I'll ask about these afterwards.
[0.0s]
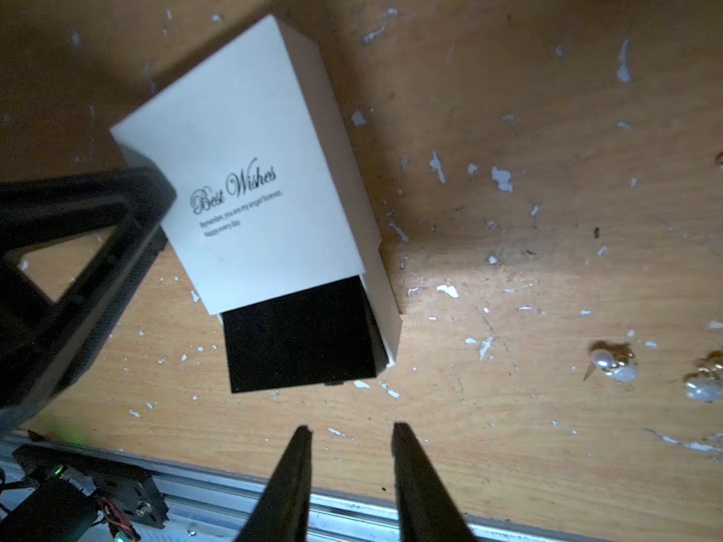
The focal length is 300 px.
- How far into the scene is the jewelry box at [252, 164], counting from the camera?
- 101 mm.
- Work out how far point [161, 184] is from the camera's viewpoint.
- Estimated at 109 mm.
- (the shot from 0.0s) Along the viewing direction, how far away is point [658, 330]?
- Roughly 131 mm.
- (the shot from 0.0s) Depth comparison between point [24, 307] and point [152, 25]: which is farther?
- Point [152, 25] is further.
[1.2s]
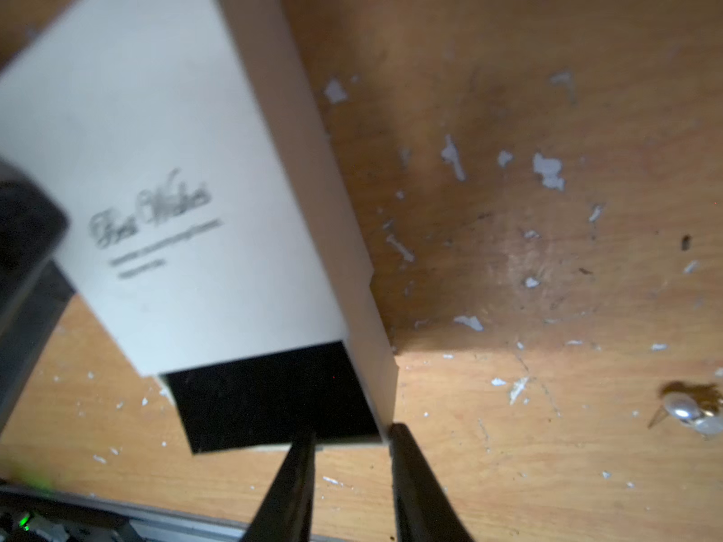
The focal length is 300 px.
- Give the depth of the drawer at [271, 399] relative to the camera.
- 92 mm from the camera.
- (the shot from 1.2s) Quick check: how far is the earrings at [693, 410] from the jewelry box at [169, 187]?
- Roughly 159 mm in a straight line.
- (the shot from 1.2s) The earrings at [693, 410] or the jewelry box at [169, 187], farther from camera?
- Looks like the earrings.
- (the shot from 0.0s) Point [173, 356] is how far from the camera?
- Roughly 206 mm from the viewpoint.
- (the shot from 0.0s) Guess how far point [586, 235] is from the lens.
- 123 mm, roughly.
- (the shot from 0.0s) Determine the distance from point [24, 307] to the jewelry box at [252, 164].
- They're about 82 mm apart.
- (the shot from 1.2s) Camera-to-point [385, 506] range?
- Point [385, 506] sits about 165 mm away.
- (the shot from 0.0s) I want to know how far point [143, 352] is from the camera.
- Maybe 211 mm.
